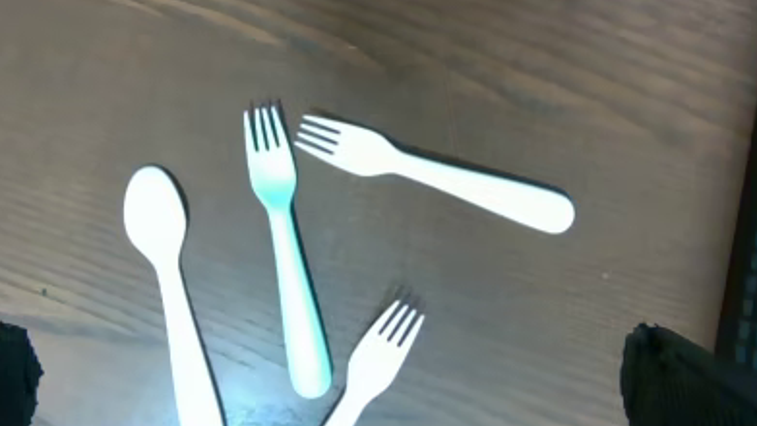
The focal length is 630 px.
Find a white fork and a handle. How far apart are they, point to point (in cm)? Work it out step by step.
White fork: pixel (337, 140), depth ≈ 36.1 cm
Handle: pixel (310, 370), depth ≈ 34.2 cm
Gap across the image ≈ 12.6 cm
Depth gap = 36.1 - 34.2 = 1.9 cm
Straight-line distance = √(gap across the image² + depth gap²) = √(12.6² + 1.9²) = 12.7 cm
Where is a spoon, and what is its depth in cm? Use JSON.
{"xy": [155, 223], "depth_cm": 35.5}
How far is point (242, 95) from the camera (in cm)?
36.7
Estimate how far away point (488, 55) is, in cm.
36.9
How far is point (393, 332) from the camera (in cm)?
34.6
